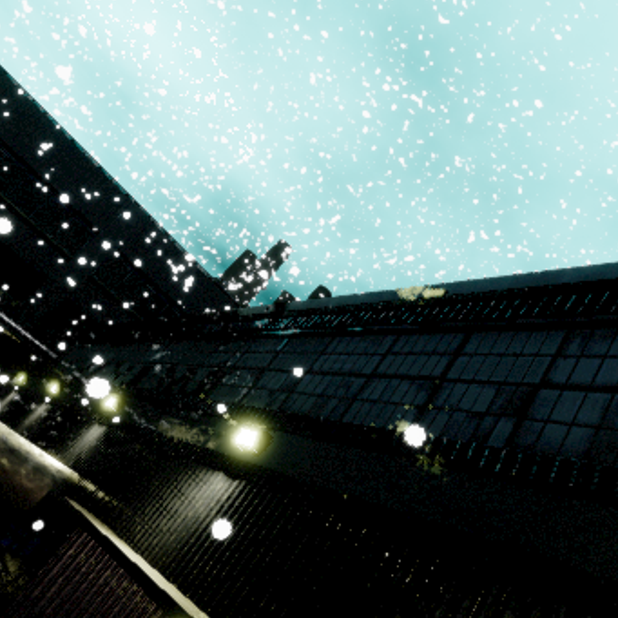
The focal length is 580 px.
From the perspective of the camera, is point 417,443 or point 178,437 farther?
point 178,437

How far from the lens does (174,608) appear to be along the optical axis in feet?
16.0

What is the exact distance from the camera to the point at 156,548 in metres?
6.94

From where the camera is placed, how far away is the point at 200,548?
628 cm

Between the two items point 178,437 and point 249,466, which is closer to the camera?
point 249,466

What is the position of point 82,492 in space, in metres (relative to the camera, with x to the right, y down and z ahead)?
(-3.63, 3.09, 10.06)

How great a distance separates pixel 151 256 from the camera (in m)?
31.2

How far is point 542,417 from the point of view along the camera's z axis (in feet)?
14.6

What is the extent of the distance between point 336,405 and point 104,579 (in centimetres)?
508

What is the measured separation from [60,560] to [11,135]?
2424cm

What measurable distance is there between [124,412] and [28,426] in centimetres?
625

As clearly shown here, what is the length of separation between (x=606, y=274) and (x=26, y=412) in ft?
57.7

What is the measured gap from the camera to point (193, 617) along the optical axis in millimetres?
4601

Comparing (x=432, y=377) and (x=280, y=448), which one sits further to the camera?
(x=280, y=448)

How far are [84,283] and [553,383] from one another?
2773cm

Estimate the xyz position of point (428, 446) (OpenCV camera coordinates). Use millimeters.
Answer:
(1074, 1243, 4945)

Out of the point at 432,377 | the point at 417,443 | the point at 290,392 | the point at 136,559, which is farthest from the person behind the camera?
the point at 290,392

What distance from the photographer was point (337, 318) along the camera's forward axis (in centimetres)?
837

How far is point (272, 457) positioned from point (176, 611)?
84.0 inches

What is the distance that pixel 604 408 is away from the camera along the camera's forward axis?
4.09 metres

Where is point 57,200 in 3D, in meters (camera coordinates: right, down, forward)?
(-11.06, -4.65, 29.29)

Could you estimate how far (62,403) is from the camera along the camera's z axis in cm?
1607

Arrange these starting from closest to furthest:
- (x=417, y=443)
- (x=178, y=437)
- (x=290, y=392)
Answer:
(x=417, y=443) → (x=290, y=392) → (x=178, y=437)
